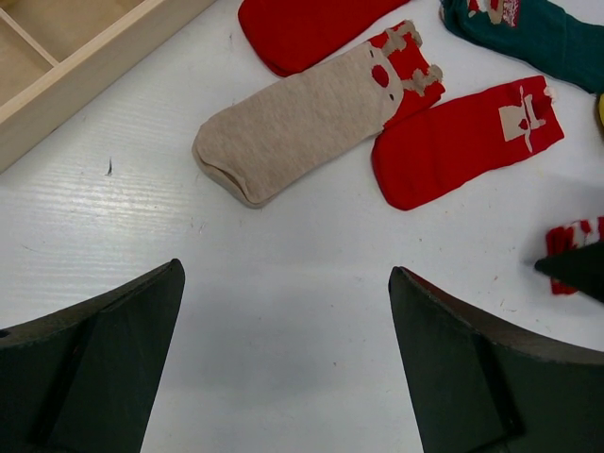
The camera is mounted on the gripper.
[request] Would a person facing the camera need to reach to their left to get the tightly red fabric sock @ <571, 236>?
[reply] yes
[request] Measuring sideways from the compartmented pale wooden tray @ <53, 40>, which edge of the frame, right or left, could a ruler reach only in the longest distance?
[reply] right
